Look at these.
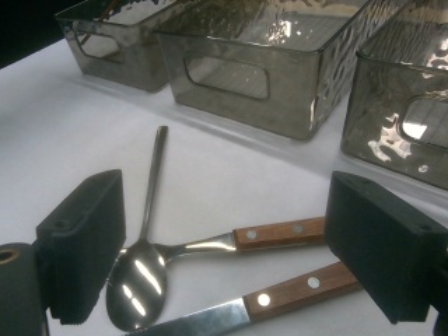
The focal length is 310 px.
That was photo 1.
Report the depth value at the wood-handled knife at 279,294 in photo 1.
approx. 158 millimeters
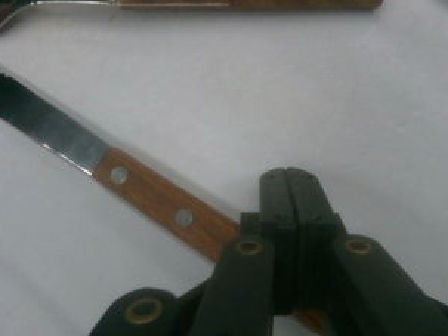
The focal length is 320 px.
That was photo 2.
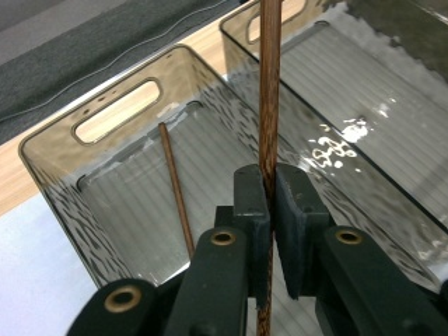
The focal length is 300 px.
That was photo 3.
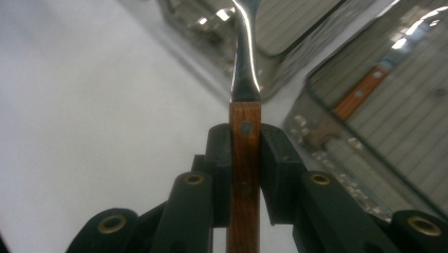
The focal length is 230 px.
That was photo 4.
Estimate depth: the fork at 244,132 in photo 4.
approx. 87 millimeters
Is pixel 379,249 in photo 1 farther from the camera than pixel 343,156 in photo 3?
no
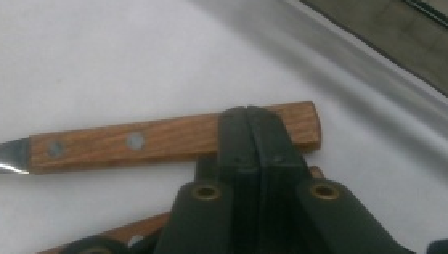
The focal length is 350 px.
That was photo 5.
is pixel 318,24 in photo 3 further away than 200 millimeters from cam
yes
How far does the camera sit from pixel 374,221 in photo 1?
approx. 81 millimeters
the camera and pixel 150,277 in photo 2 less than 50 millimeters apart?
no
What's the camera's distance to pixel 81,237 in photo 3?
approx. 212 millimeters
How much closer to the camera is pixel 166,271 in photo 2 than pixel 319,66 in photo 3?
211 millimeters
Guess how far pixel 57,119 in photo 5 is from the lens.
approx. 133 millimeters
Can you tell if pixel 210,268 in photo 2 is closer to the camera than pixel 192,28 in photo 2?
yes
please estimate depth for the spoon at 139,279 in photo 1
approx. 178 millimeters
